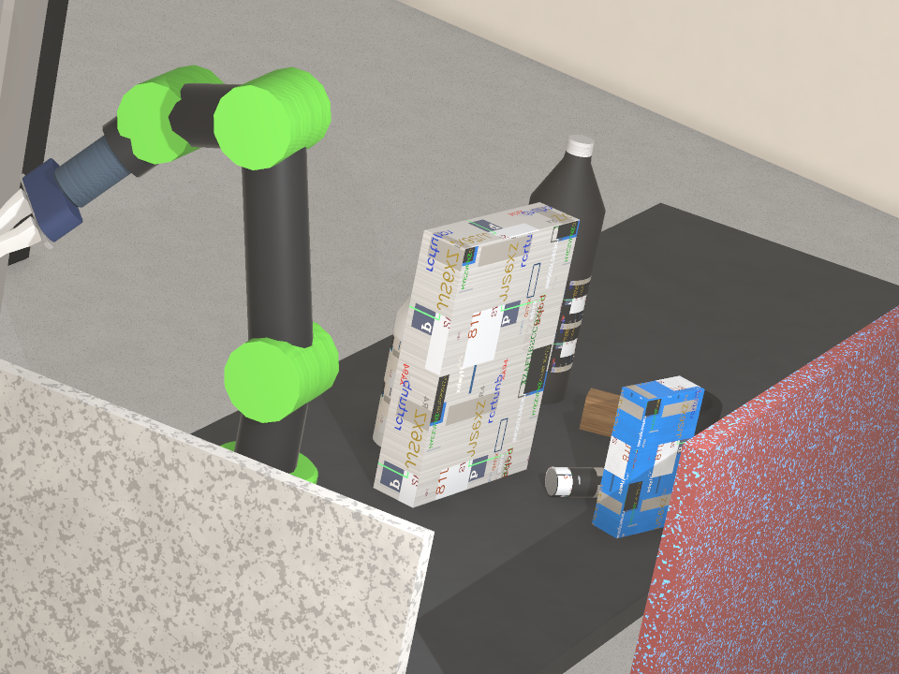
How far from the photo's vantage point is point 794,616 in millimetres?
3279

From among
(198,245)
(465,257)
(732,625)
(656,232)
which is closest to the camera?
(732,625)

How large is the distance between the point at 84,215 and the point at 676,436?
2.667 meters

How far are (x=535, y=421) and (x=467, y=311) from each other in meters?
0.237

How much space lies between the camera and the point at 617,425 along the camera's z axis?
3.741 meters

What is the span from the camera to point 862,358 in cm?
319.8

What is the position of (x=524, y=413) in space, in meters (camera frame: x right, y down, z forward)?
(0.082, 0.083, 3.846)

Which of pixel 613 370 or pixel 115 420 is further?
pixel 613 370

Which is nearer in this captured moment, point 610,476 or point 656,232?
point 610,476

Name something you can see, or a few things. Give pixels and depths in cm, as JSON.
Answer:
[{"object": "block", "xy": [599, 412], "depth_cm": 402.2}, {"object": "box", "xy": [645, 454], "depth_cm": 374.0}]

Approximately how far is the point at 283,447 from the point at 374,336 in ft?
7.642

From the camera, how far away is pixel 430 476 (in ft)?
12.276

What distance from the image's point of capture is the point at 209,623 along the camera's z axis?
3.162 m

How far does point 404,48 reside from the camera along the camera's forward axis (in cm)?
760.2

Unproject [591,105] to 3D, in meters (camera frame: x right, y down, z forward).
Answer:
(0.300, -0.491, 7.470)

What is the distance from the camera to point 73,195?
3.720 m

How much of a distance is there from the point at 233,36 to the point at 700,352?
326.7 cm

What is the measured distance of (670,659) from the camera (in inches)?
117.60
